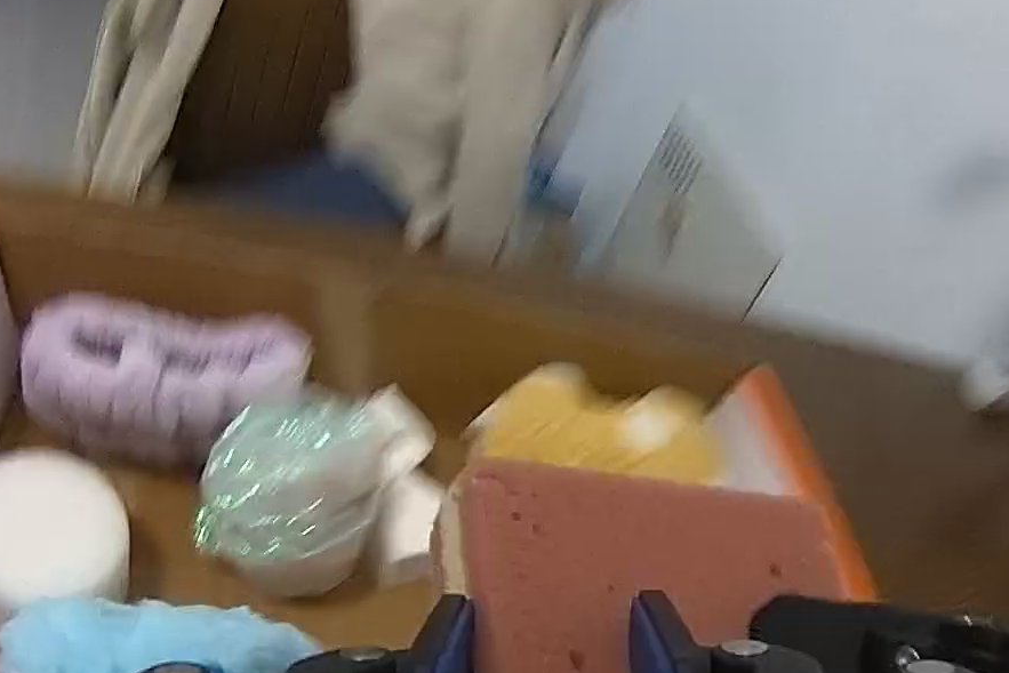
1. If a gripper meant to grasp the leftmost of the lilac plush or the reddish-brown sponge block near [606, 605] in the image slipped onto the other one, which did it end up grasping?
the reddish-brown sponge block
2. If you cut the photo in half but wanted to keep the white roll, which half would you throw away, left or right?
right
3. If you stuck a marker halfway between the white roll and the shiny green puff, which side of the marker would the shiny green puff be on, left or right?
right
4. Sweeping across the picture rightward, which of the beige coat or the reddish-brown sponge block near [606, 605] gets touched first?
the beige coat
5. Does the shiny green puff fail to be farther from the camera than the beige coat?
yes
6. Turn the image a quarter turn counterclockwise. Which of the lilac plush or the reddish-brown sponge block near [606, 605] would then be further right?
the reddish-brown sponge block
